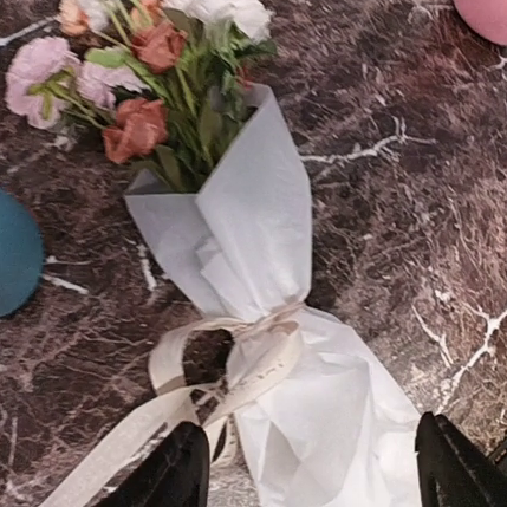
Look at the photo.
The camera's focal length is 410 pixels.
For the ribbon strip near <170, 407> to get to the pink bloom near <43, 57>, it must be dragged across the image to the left.
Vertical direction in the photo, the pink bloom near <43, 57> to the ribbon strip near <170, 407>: down.
